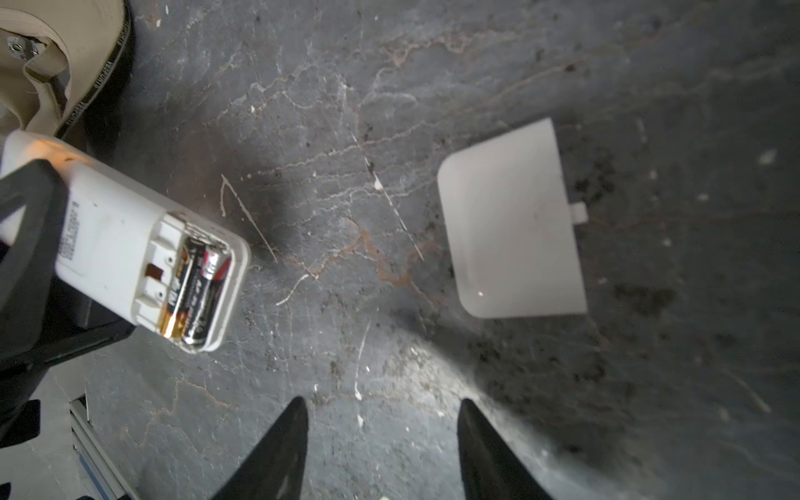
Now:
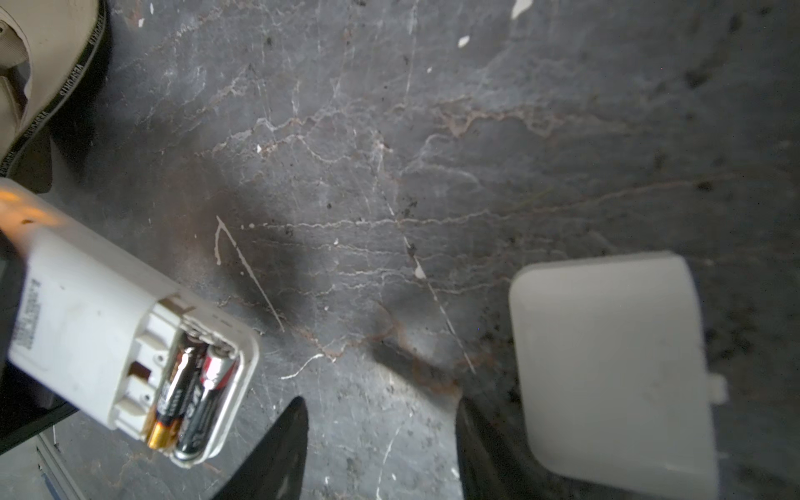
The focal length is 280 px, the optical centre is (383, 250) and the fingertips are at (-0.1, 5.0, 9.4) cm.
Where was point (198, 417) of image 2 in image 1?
[200, 306]
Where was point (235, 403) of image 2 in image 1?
[231, 298]
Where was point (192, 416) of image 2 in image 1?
[196, 305]
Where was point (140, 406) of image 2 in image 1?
[155, 301]
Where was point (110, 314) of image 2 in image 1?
[131, 222]
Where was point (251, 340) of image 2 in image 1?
[241, 245]
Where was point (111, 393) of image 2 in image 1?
[132, 288]
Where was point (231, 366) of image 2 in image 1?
[225, 261]
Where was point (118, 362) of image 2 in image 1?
[137, 260]
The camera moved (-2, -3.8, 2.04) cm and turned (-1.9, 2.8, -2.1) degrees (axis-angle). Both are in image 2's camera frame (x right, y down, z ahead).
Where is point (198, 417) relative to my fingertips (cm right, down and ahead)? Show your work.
Match in image 1: (200, 306)
Lens distortion: small
Corrected for the turn = (200, 306) rotated by (1.9, -2.8, 2.1) degrees = (179, 291)
Shift in y = 291 − 417 = -126 px
Pixels from centre = 291 − 250 = 41 px
Depth = (focal length × move down − pixels from centre × move ahead) ÷ shift = (280 × (-3.8) − 41 × 2.04) ÷ (-126) = (-1064 − 83.64) ÷ (-126) = -1147.64 ÷ (-126) = 9.1 cm
Right of the camera ≈ -6.0 cm
Down from the camera ≈ 5.0 cm
Offset = (right, down, depth) − fingertips = (-6.0, 5.0, 9.1) − (-0.1, 5.0, 9.4) = (-5.9, 0.0, -0.3) cm
Would the fingertips close on that exact spot? no
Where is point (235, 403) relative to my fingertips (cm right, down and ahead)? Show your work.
Match in image 1: (231, 298)
Lens distortion: small
Corrected for the turn = (231, 298) rotated by (1.9, -2.8, 2.1) degrees = (212, 284)
Shift in y = 284 − 403 = -119 px
Pixels from centre = 284 − 250 = 34 px
Depth = (focal length × move down − pixels from centre × move ahead) ÷ shift = (280 × (-3.8) − 34 × 2.04) ÷ (-119) = (-1064 − 69.36) ÷ (-119) = -1133.36 ÷ (-119) = 9.5 cm
Right of the camera ≈ -5.0 cm
Down from the camera ≈ 4.9 cm
Offset = (right, down, depth) − fingertips = (-5.0, 4.9, 9.5) − (-0.1, 5.0, 9.4) = (-4.9, -0.1, 0.1) cm
Would the fingertips close on that exact spot? maybe
